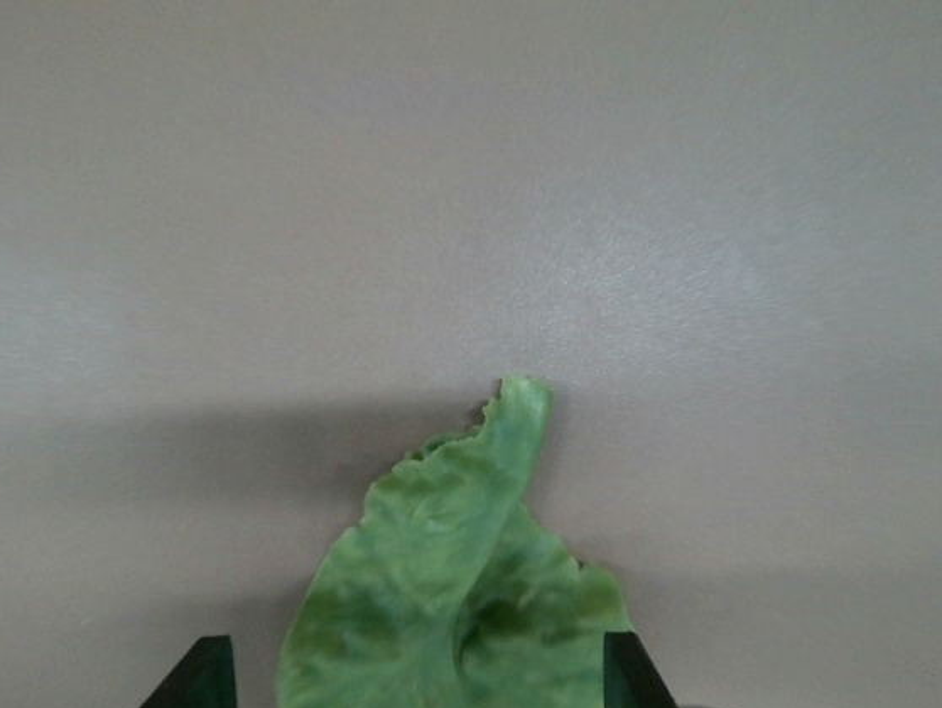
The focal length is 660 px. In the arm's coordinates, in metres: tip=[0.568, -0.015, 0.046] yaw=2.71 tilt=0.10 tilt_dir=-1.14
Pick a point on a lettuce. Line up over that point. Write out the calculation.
Lettuce: at (451, 661)
Spot straight below the gripper: (432, 607)
Gap right in the picture: about 0.005 m
Gap up in the picture: about -0.016 m
Picture right, in the arm's axes = (cos(yaw), sin(yaw)) = (cos(2.71), sin(2.71)) = (-0.908, 0.418)
Picture up, in the arm's axes = (-sin(yaw), cos(yaw)) = (-0.418, -0.908)
Move = gap right * picture right + gap up * picture up = 0.005 * (-0.908, 0.418) + (-0.016) * (-0.418, -0.908) = (0.002, 0.017) m
New position = tip + move = (0.568, -0.015) + (0.002, 0.017) = (0.570, 0.002) m
Length of the move = sqrt(0.002^2 + 0.017^2) = 0.017 m
Lined up before the move (within 0.02 m)? 0.017 < 0.02, so yes
